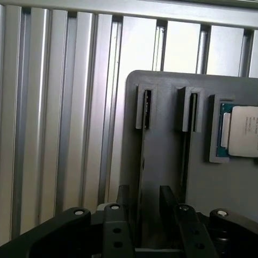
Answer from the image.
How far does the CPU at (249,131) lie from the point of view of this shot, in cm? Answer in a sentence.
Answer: The depth of the CPU at (249,131) is 17.5 centimetres.
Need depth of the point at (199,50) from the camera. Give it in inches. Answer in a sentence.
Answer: The distance between the lens and the point at (199,50) is 7.6 inches.
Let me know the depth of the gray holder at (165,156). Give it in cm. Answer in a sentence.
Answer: The gray holder at (165,156) sits 18.8 centimetres from the camera.
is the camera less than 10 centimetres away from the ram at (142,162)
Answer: no
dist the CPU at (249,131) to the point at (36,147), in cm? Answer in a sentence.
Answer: A straight line from the CPU at (249,131) to the point at (36,147) would be 18.6 centimetres long.
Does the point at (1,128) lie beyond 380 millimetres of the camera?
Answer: no
